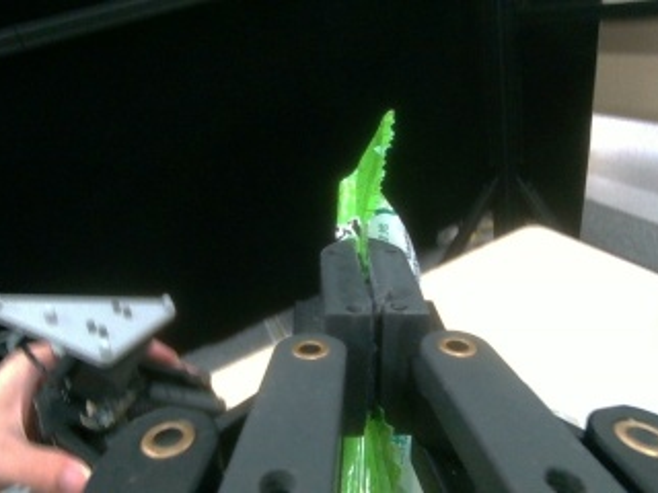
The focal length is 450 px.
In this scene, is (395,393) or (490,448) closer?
(490,448)

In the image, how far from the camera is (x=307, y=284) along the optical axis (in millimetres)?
1412

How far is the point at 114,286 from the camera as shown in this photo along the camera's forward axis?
1.18m

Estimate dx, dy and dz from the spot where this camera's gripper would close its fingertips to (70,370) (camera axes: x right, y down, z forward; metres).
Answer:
(-0.145, 0.061, 0.124)

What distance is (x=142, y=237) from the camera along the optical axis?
3.775ft

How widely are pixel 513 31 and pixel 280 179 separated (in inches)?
29.05

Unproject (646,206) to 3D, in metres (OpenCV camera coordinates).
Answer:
(1.204, -0.152, 1.712)

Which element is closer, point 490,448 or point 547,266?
point 490,448

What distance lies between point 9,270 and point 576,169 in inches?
58.81

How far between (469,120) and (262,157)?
0.65 meters

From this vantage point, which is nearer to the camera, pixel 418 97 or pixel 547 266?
pixel 547 266

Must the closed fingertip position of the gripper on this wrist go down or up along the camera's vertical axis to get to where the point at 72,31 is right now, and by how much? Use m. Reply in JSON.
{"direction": "up", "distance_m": 0.460}

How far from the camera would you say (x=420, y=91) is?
1266 mm

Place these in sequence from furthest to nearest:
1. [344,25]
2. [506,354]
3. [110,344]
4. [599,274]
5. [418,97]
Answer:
[418,97], [344,25], [599,274], [506,354], [110,344]

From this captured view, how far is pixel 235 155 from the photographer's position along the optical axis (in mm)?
1152

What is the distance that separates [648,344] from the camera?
39.9 centimetres

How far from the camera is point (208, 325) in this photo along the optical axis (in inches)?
52.82

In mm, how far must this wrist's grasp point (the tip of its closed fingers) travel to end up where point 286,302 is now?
1321

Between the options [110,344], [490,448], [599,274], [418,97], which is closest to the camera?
[490,448]

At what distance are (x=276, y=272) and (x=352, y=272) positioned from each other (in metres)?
1.27

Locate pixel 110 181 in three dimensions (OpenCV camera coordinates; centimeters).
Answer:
(-53.3, -15.7, 107.1)

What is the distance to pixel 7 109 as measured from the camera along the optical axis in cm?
94.3

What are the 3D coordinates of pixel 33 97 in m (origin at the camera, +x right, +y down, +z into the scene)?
(-0.642, -0.325, 0.950)

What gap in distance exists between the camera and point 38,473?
0.727 feet

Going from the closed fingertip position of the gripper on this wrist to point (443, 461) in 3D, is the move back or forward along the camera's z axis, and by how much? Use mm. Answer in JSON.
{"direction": "back", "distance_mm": 46}

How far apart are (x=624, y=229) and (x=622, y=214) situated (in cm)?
10.3

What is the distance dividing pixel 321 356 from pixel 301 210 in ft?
4.02
